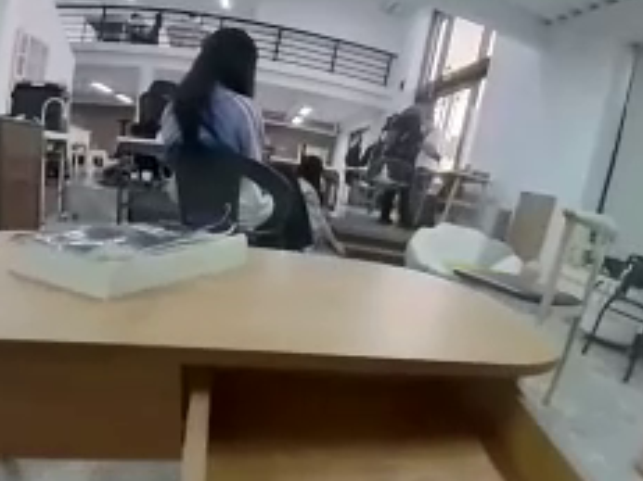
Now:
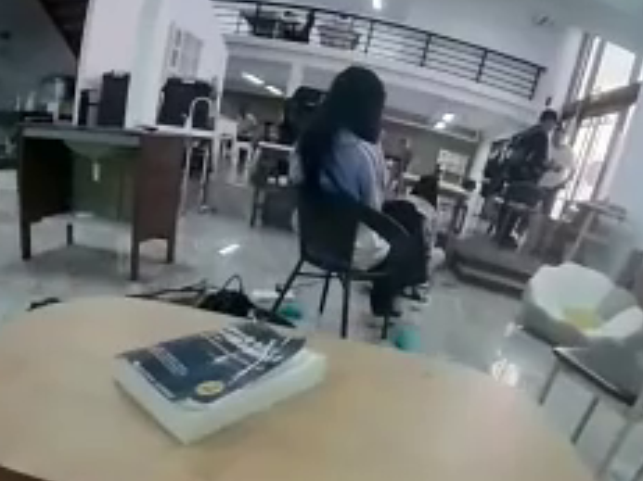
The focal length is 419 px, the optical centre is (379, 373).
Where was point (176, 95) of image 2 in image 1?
[26, 99]
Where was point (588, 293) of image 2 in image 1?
[467, 248]
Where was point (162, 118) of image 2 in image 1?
[15, 116]
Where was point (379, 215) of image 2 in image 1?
[262, 167]
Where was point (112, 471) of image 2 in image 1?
[18, 324]
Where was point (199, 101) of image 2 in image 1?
[50, 102]
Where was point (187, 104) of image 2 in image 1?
[39, 106]
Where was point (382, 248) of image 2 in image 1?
[267, 205]
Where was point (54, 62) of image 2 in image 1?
out of view
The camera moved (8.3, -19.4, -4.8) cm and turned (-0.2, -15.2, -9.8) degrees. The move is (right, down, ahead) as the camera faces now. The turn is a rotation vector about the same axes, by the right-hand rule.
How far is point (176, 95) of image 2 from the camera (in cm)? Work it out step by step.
Match in image 1: (26, 99)
Lens distortion: too large to triangulate
Estimated depth ≈ 365.3 cm
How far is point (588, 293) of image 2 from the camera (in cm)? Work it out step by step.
Match in image 1: (467, 248)
Lens distortion: too large to triangulate
Estimated depth ≈ 302.3 cm
